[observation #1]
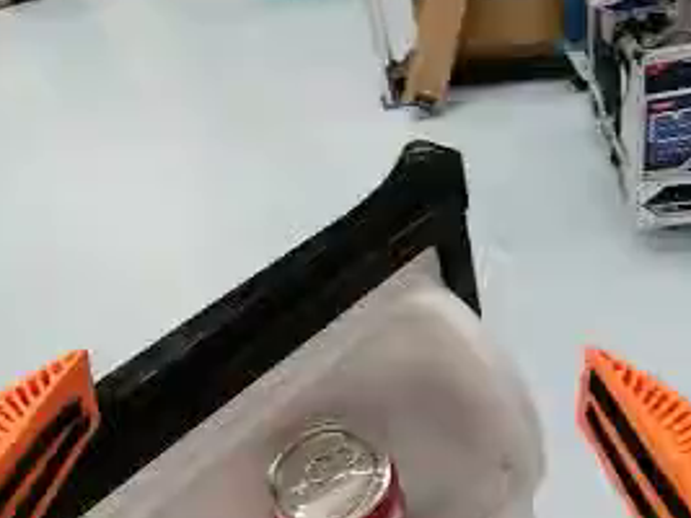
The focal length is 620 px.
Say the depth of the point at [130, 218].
2.04 meters.
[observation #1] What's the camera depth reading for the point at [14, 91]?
3.68 meters.
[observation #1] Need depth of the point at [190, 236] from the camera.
1.87 meters.
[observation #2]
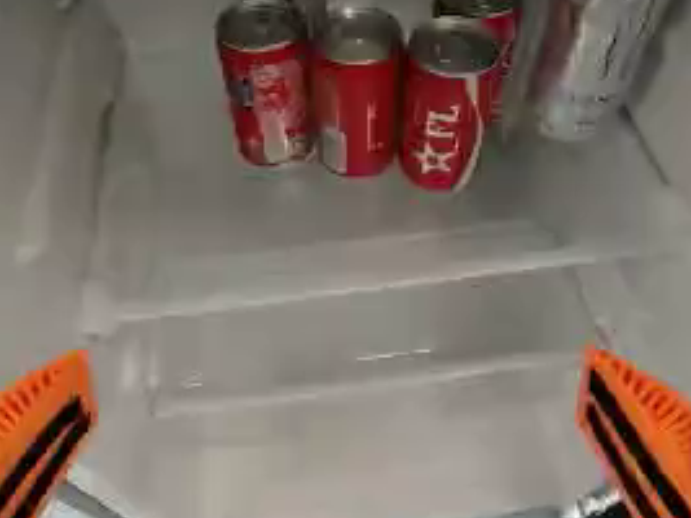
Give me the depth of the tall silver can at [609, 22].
0.36 meters.
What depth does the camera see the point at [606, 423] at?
0.17 meters.
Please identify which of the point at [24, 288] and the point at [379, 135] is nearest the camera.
The point at [24, 288].
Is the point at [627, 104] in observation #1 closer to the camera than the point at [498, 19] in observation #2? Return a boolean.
False
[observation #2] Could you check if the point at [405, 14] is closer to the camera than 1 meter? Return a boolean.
True
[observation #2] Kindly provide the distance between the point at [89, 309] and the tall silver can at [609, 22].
0.36 meters.
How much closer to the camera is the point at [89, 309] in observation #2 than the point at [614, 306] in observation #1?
0.91 meters.
